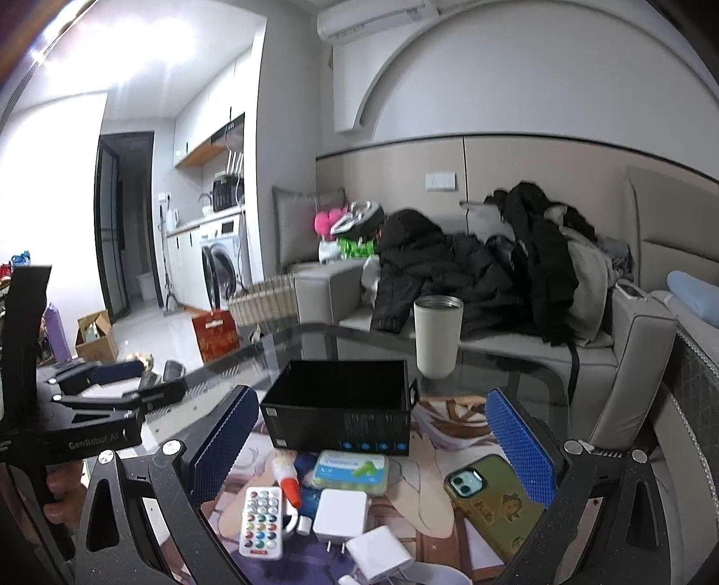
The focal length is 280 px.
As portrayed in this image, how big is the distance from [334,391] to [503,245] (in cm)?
75.2

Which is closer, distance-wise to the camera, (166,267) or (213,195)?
(213,195)

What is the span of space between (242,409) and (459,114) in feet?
5.499

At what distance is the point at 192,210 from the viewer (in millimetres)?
2553

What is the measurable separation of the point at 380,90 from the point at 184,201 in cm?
247.6

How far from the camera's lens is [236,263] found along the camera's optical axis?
61.05 inches

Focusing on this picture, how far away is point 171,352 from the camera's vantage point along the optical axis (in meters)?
1.558

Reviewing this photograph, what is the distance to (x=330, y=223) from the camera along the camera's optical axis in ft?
4.748

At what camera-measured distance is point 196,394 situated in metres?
0.420

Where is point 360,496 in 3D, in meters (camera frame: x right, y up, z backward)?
(-0.011, -0.175, -0.222)

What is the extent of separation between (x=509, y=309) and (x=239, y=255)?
1471 mm

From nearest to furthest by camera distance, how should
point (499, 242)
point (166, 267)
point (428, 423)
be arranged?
point (428, 423)
point (499, 242)
point (166, 267)

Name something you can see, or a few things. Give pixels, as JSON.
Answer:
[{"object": "glass table", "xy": [503, 374]}, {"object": "black box", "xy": [337, 407]}]

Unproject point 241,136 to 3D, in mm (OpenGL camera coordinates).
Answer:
(-1041, 1396, -1680)

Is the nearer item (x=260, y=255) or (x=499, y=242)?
(x=499, y=242)

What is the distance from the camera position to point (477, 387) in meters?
0.433

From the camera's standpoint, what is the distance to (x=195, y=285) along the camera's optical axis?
2.191 metres

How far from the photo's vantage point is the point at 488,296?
2.667 feet
